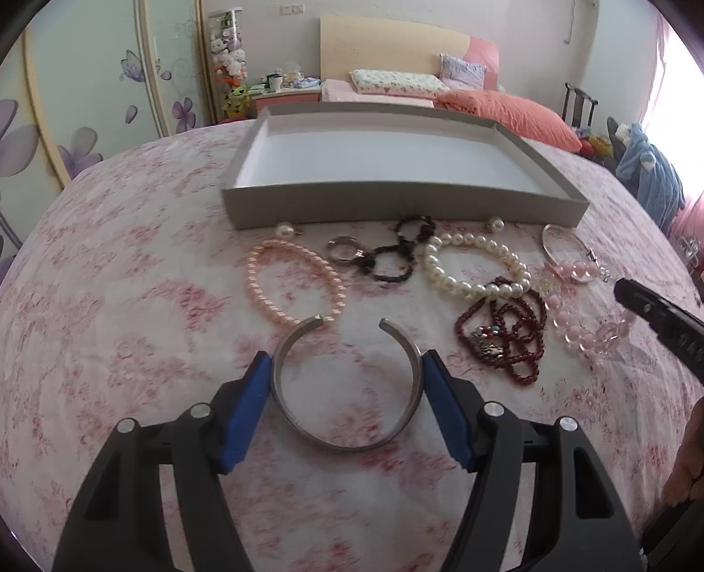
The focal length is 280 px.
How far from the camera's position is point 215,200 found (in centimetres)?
20.9

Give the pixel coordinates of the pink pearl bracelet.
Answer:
(295, 282)

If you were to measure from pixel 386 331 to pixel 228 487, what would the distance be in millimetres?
107

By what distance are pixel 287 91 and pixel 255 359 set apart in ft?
6.453

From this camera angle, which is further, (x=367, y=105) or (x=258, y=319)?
(x=367, y=105)

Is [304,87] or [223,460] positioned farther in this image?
[304,87]

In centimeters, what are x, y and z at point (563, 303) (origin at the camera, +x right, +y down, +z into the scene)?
(15.4, 1.3, 15.7)

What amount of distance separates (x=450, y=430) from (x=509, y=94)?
2.960 meters

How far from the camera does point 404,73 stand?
157.7 centimetres

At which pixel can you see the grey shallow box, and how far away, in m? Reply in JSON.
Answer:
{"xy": [407, 206], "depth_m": 0.184}

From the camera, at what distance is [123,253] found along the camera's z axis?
6.68 inches

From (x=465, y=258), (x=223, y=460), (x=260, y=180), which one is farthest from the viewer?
(x=260, y=180)

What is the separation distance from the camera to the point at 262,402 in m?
0.100

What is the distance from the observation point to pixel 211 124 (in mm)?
1722

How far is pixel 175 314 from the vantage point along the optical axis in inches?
5.52

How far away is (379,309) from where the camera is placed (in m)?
0.150

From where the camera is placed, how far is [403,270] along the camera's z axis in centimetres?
16.8

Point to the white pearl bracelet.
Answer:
(477, 264)

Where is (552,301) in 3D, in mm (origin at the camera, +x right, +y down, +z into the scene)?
(141, 10, 158)

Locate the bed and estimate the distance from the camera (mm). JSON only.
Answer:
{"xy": [124, 309], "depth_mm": 139}

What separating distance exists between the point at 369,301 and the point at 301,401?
6.5cm

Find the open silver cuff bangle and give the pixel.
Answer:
[348, 386]
